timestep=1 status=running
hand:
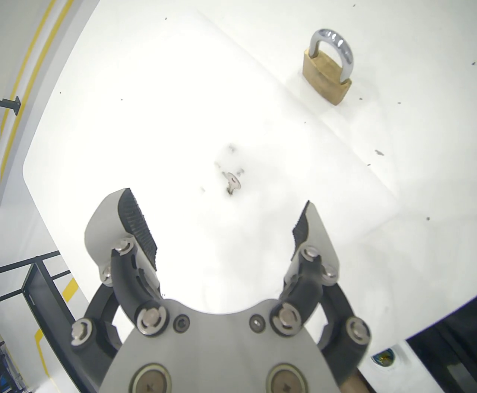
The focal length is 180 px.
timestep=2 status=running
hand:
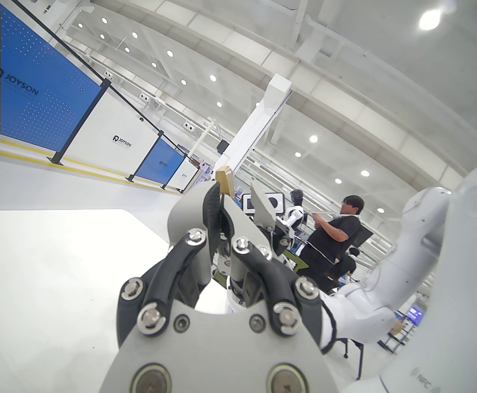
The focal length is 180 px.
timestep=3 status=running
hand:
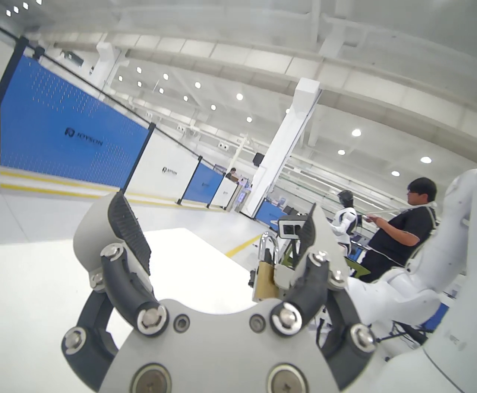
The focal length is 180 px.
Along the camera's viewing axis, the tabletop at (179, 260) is 23.4 in out.
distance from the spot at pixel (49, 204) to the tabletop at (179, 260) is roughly 75.5 in
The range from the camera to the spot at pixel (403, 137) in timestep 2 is 185.2 in.
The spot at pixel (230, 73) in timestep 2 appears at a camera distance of 231.0 in.
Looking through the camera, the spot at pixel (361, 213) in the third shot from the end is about 6.2 in away.
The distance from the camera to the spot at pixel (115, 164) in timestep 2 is 119.9 in.
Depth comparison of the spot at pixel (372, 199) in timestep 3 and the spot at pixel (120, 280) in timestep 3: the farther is the spot at pixel (372, 199) in timestep 3.
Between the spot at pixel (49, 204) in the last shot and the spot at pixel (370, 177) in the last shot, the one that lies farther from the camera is the spot at pixel (370, 177) in the last shot.
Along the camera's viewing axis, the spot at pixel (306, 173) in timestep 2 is 275.4 in out.
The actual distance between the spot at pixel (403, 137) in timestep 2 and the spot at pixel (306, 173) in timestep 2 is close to 118.7 in.
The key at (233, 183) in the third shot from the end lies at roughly 7.7 in from the camera.
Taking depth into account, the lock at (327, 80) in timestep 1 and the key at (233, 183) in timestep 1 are 4.8 in apart.
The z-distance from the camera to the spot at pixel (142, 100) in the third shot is 318.0 in.
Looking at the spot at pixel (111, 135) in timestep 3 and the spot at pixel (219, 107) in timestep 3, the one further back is the spot at pixel (219, 107) in timestep 3.
